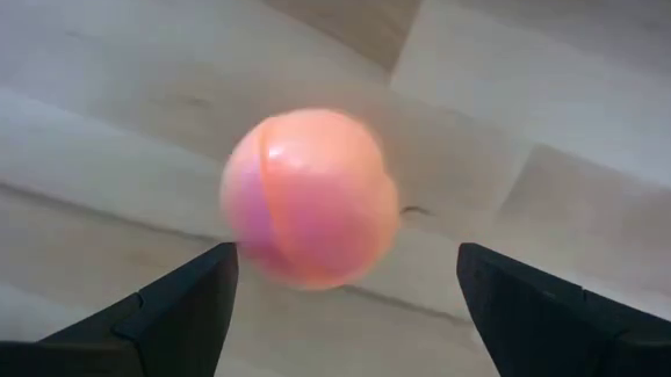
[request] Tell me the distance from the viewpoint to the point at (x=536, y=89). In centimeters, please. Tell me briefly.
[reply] Approximately 13.6 centimeters.
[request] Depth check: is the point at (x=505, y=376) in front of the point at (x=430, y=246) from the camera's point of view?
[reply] Yes.
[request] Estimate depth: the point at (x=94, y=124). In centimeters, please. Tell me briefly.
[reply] The depth is 14.7 centimeters.
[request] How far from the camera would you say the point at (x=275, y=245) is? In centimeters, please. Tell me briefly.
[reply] I'd estimate 12.9 centimeters.
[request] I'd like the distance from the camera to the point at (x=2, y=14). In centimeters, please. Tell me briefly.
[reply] Roughly 13.6 centimeters from the viewpoint.
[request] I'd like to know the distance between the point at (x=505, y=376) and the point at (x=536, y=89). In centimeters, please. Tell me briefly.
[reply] Just about 9.8 centimeters.
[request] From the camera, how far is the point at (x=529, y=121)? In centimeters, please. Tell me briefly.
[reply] Close to 13.9 centimeters.
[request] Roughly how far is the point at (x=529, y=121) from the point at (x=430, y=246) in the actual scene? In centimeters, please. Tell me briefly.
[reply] Somewhere around 6.0 centimeters.
